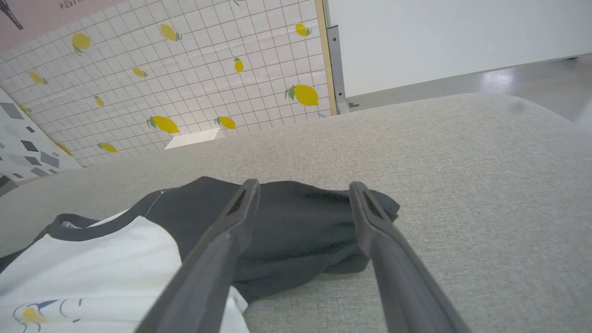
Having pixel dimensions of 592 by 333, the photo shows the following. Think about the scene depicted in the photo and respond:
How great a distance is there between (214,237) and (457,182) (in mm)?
232

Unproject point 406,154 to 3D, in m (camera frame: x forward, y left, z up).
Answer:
(0.261, -0.128, 0.011)

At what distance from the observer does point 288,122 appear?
0.93m

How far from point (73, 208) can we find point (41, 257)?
0.12 m

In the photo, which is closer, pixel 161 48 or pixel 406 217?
pixel 406 217

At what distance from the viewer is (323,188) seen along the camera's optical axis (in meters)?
0.24

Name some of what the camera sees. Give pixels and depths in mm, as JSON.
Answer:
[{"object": "panel", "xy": [184, 69], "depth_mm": 805}]

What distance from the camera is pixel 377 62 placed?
951 millimetres

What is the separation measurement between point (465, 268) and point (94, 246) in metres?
0.33

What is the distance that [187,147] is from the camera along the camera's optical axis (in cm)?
39.7

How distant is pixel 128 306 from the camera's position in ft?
0.56

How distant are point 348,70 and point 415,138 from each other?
0.79 m

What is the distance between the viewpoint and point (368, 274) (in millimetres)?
166

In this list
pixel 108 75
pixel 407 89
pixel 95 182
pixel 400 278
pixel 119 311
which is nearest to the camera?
pixel 400 278

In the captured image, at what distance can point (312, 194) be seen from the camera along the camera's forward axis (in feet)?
0.71

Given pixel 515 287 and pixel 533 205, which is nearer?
pixel 515 287

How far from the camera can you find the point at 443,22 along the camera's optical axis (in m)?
0.85

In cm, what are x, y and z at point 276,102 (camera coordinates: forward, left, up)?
(87.8, 7.2, 23.8)
